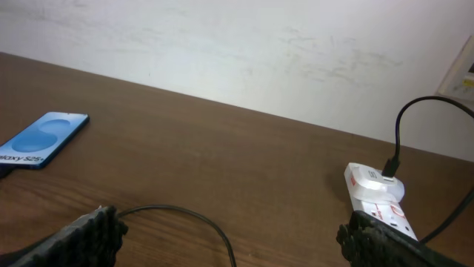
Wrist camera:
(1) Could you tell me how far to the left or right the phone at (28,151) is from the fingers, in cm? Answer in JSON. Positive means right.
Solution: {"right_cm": -30.2}
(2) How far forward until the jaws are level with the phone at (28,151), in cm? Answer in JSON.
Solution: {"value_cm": 22.9}
